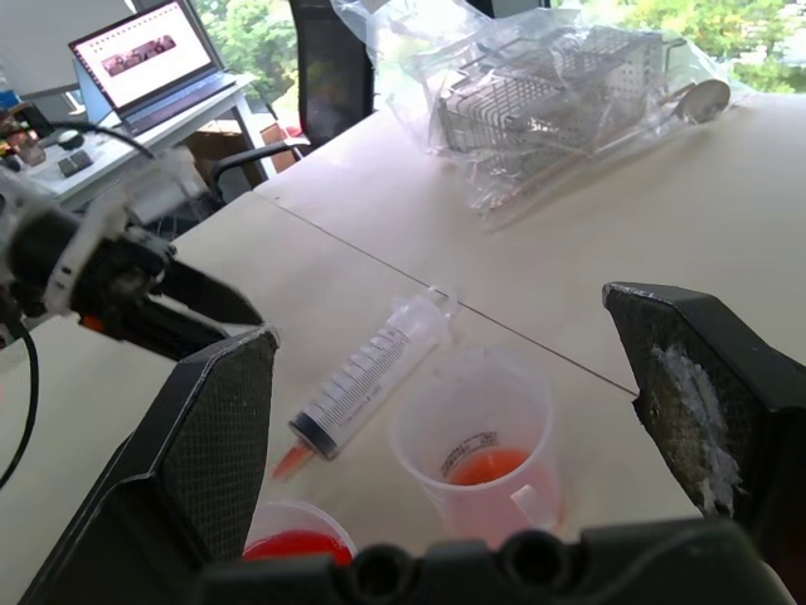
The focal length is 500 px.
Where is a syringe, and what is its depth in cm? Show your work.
Pixel: (416, 328)
Endpoints: (272, 474), (447, 295)
Span in the image = sqrt((447 - 272)^2 + (474 - 295)^2) = 250 px
Physical span: about 19.7 cm
Distance = focal length * physical span / span in the image = 500 * 19.7 / 250 = 39.4 cm
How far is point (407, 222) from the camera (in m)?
0.538
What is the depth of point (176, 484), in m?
0.062
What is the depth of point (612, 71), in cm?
46.9
